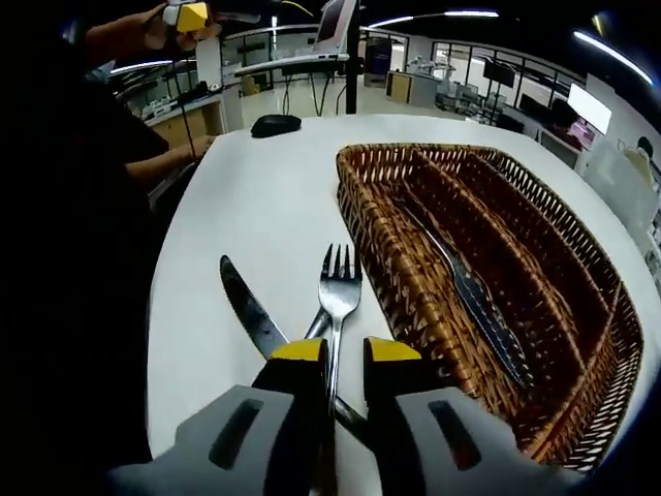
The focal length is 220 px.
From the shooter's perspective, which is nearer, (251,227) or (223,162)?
(251,227)

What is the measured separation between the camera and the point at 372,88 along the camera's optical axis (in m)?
5.719

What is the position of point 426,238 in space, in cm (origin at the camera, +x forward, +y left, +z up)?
(17.9, -7.1, 0.3)

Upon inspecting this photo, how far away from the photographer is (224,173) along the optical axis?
272 mm

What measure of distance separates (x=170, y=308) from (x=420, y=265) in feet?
0.676

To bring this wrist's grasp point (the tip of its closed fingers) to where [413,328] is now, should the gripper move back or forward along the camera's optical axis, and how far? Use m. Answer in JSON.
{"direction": "back", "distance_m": 0.029}

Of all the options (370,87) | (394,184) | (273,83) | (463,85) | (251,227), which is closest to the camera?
(251,227)

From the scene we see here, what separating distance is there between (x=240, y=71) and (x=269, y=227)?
412mm

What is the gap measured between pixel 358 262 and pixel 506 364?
0.134 metres

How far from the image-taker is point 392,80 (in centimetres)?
428.4

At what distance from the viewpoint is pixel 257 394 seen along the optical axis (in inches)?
2.25

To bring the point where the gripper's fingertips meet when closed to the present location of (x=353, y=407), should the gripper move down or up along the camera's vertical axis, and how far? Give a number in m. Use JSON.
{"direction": "down", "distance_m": 0.040}

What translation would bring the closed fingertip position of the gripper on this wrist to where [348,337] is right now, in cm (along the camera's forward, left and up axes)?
(0.2, 0.8, -0.6)

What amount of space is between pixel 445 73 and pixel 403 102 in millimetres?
1627

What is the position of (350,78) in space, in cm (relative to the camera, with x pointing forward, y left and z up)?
(53.9, -2.4, 50.5)

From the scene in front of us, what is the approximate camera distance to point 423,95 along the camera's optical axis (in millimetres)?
4092

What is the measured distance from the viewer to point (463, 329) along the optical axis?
122 mm

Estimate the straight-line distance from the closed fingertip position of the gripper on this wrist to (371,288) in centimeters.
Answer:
3.5

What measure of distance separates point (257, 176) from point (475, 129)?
0.613m

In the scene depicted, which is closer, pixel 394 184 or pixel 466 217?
pixel 466 217

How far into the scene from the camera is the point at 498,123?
125.22 inches

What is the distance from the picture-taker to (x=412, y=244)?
6.86 inches

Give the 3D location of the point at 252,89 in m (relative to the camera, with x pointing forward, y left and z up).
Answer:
(4.826, 2.630, 4.414)

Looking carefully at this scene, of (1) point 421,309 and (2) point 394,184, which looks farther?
(2) point 394,184

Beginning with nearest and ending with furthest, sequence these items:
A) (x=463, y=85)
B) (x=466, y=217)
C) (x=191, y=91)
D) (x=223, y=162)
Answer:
(x=466, y=217) < (x=223, y=162) < (x=191, y=91) < (x=463, y=85)

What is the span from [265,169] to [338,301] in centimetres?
21.6

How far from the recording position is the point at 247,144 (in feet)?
1.125
